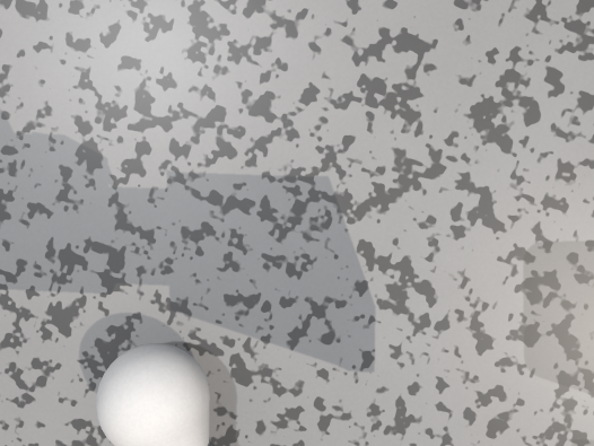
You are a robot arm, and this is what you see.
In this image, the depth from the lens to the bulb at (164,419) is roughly 5 inches.
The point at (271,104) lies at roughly 6 inches from the camera.
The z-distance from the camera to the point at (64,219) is 6 inches.
